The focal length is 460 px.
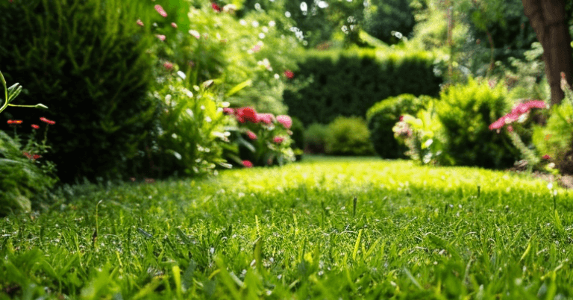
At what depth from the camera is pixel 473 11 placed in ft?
29.4

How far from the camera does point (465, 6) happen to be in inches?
347

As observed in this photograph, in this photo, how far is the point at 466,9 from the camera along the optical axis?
898cm

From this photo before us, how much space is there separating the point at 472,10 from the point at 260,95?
4.64 meters

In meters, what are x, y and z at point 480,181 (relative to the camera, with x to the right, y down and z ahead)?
(1.59, 0.26, 3.61)

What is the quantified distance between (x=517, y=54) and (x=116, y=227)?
8.83 meters

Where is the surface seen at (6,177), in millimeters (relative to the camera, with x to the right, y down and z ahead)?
(-1433, 145, 2615)

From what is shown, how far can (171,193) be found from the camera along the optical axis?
10.8 feet

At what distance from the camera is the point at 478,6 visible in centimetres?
901

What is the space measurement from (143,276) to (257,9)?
14.6 metres

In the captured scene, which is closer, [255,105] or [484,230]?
[484,230]

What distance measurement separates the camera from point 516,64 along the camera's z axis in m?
7.55

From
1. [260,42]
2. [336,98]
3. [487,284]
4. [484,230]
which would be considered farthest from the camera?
[336,98]

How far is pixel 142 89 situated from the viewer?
408cm

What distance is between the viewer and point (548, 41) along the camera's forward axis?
454cm

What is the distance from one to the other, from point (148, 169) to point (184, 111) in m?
0.70

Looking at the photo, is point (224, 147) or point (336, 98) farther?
point (336, 98)

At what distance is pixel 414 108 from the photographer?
9616 mm

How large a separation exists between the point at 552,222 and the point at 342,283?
1.14 meters

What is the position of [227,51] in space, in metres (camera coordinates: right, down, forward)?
(-0.86, -1.50, 7.22)

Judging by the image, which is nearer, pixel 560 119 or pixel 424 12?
pixel 560 119

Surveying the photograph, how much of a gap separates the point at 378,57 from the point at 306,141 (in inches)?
137

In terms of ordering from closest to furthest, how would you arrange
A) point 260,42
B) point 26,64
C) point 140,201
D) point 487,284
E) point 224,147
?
1. point 487,284
2. point 140,201
3. point 26,64
4. point 224,147
5. point 260,42
